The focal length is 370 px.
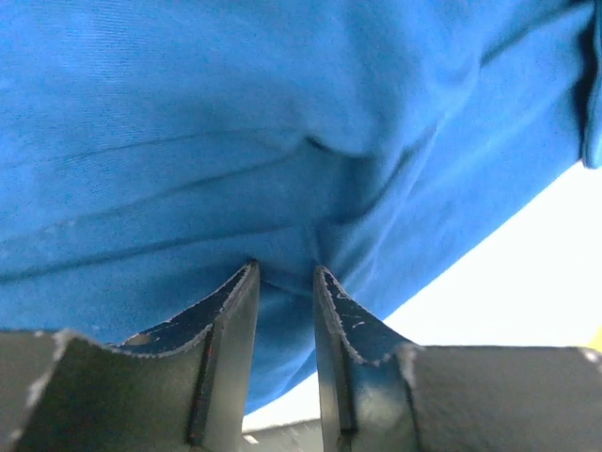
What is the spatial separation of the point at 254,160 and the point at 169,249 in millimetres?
43

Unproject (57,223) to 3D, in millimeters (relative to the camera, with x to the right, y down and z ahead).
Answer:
(-75, -1, 114)

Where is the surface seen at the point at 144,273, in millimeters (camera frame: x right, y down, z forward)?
(-55, 16, 129)

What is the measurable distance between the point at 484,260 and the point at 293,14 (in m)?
0.19

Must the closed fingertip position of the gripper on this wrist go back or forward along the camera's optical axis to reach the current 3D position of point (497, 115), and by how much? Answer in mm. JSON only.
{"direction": "forward", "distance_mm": 20}

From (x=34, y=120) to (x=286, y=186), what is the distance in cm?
8.0

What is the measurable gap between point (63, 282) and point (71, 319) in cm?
1.4

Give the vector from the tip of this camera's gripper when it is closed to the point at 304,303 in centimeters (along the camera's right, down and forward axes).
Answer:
(0.8, 1.5, 1.3)

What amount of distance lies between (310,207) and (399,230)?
0.173ft

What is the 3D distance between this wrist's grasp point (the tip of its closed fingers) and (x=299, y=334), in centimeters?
3.3

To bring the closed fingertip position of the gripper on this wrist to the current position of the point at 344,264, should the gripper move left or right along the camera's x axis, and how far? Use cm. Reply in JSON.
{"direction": "right", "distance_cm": 2.5}

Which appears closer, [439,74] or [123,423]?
[123,423]

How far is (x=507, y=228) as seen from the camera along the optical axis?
226 mm

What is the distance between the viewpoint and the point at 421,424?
0.096 ft

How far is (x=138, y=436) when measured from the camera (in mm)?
48

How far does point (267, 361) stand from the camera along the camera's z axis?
0.16 meters

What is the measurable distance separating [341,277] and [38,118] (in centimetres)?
12.1

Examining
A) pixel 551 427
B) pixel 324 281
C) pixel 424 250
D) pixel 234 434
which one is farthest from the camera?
pixel 424 250

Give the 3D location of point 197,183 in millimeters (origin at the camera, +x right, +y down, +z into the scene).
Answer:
(-35, -16, 127)

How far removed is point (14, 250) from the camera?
0.11m

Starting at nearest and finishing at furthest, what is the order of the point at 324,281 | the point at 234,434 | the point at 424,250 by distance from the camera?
the point at 234,434 < the point at 324,281 < the point at 424,250

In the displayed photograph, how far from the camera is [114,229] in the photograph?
4.77 inches

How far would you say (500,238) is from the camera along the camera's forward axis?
22.8 centimetres

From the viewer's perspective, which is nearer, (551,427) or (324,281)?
(551,427)

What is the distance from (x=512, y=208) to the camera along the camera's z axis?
201mm

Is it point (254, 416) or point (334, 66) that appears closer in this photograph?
point (334, 66)

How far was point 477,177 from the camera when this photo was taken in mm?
185
